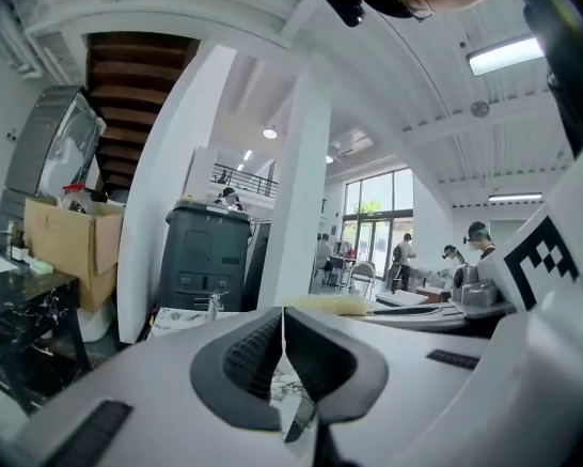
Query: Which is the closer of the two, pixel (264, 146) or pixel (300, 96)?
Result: pixel (300, 96)
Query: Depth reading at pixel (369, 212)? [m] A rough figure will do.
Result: 6.1
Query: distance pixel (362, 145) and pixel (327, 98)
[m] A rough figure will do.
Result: 4.9
